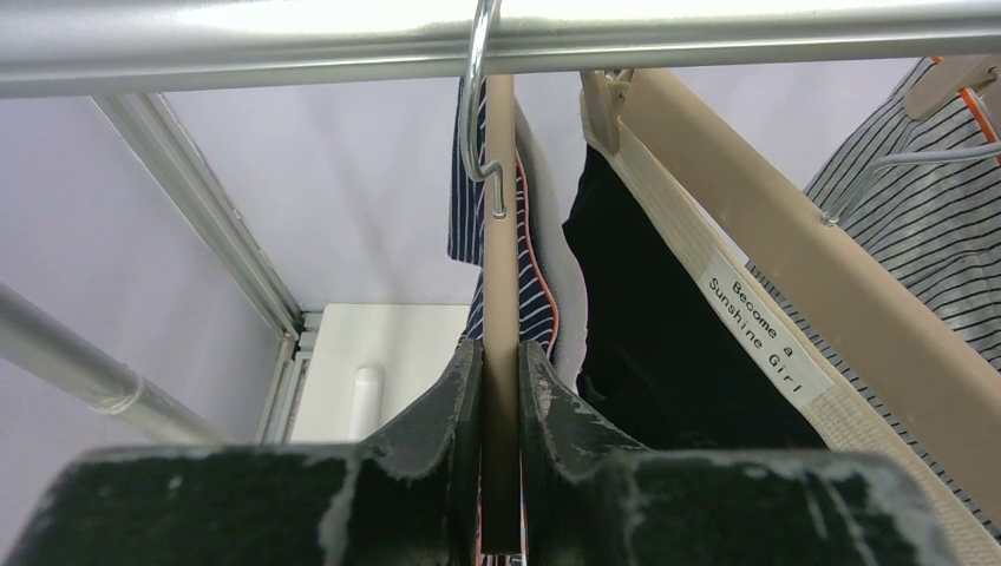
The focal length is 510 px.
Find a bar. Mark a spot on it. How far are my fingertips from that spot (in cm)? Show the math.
Where the fingertips would meet: at (501, 348), depth ≈ 14.9 cm
Bar: at (43, 347), depth ≈ 19.4 cm
Ahead = object depth - fingertip depth = 19.4 - 14.9 = 4.5 cm
Right of the fingertips ≈ -17.7 cm
Down from the fingertips ≈ 0.5 cm
Distance = √(ahead² + right² + down²) = √(4.5² + (-17.7)² + 0.5²) = 18.3 cm
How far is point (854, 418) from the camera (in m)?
0.168
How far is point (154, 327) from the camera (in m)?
0.470
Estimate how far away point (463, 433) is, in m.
0.086
